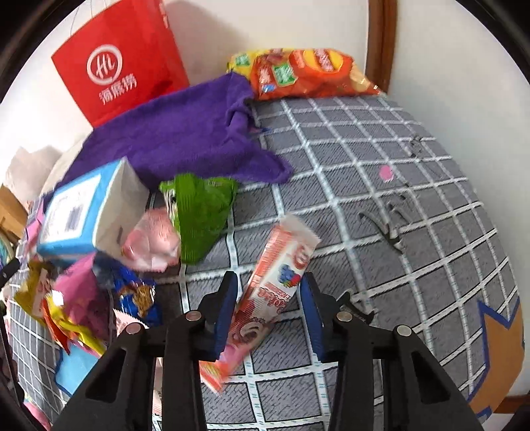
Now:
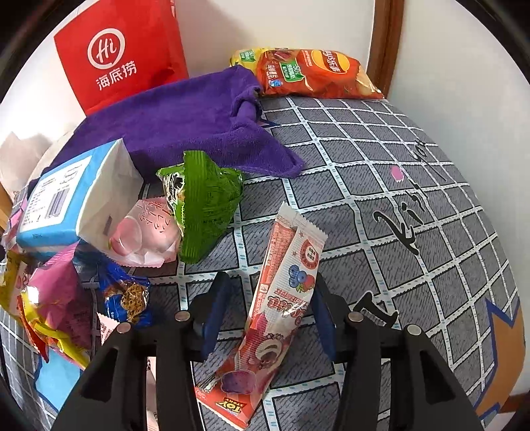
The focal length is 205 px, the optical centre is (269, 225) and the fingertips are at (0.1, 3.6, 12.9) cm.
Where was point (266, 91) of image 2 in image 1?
[260, 96]
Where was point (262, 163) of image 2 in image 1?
[253, 172]
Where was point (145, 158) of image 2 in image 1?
[149, 173]
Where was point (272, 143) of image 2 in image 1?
[260, 154]
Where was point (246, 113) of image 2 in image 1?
[236, 125]
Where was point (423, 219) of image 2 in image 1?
[411, 218]
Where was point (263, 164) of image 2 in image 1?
[254, 173]
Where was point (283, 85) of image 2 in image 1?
[276, 89]
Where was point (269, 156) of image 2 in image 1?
[258, 165]
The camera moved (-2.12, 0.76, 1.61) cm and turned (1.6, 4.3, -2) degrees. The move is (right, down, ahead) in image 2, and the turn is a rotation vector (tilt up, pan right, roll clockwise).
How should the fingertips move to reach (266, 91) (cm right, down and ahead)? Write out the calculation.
Same point in image 1: (260, 96)
Lens distortion: significant, but it mostly cancels in the depth
Corrected for the turn = (260, 96) rotated by (-1.6, -4.3, 2) degrees = (249, 103)
Shift in x = 249 - 266 = -17 px
Pixels from centre = 249 - 269 = -20 px
Depth = (focal length * move right - pixels from centre * move ahead) / shift = (205 * (-2.12) - (-20) * 1.61) / (-17) = (-434.6 - (-32.2)) / (-17) = -402.4 / (-17) = 23.7 cm
Right of the camera: about -0.4 cm
Down from the camera: about -18.5 cm
From the fingertips = (right, down, depth) - fingertips = (-0.4, -18.5, 23.7) - (0.1, 3.6, 12.9) = (-0.5, -22.1, 10.8) cm
Between the fingers? no
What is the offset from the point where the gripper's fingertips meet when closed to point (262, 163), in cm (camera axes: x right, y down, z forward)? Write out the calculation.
Same point in image 1: (253, 172)
Lens distortion: small
Corrected for the turn = (253, 172) rotated by (-1.6, -4.3, 2) degrees = (239, 177)
Shift in x = 239 - 262 = -23 px
Pixels from centre = 239 - 269 = -30 px
Depth = (focal length * move right - pixels from centre * move ahead) / shift = (205 * (-2.12) - (-30) * 1.61) / (-23) = (-434.6 - (-48.3)) / (-23) = -386.3 / (-23) = 16.8 cm
Right of the camera: about -0.6 cm
Down from the camera: about -5.3 cm
From the fingertips = (right, down, depth) - fingertips = (-0.6, -5.3, 16.8) - (0.1, 3.6, 12.9) = (-0.7, -8.9, 3.9) cm
Between the fingers? no
